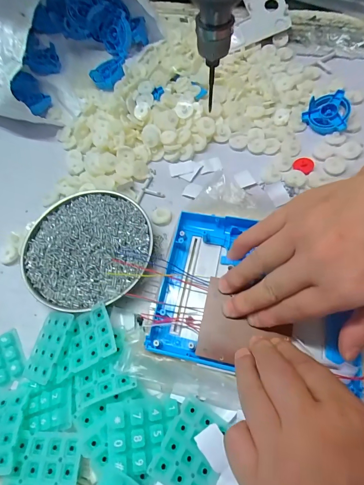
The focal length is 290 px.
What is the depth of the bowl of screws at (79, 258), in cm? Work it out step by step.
Edges: (21, 251), (152, 251)
Physical span: about 13.8 cm
Span in pixels = 152 - 21 = 131 px
Distance = focal length * physical span / span in pixels = 290 * 13.8 / 131 = 30.5 cm
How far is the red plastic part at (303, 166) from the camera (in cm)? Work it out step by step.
Edges: (292, 166), (314, 166)
Physical span: about 2.7 cm
Span in pixels = 314 - 292 = 22 px
Distance = focal length * physical span / span in pixels = 290 * 2.7 / 22 = 35.6 cm
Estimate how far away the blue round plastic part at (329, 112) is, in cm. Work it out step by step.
Edges: (302, 113), (350, 113)
Physical span: about 6.0 cm
Span in pixels = 350 - 302 = 48 px
Distance = focal length * physical span / span in pixels = 290 * 6.0 / 48 = 36.2 cm
